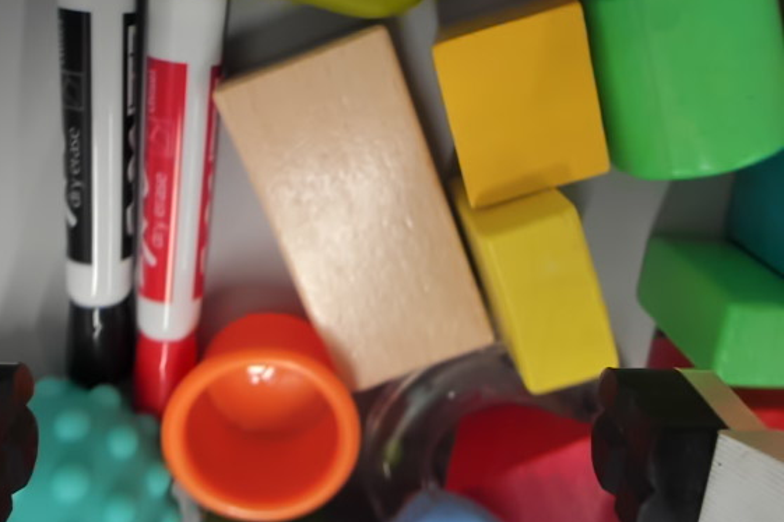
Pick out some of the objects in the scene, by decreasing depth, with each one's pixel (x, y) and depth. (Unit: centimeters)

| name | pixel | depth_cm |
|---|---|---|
| orange plastic cup | [264, 429] | 21.4 |
| natural wooden block | [330, 141] | 17.3 |
| green block | [719, 304] | 17.1 |
| yellow block | [535, 271] | 16.1 |

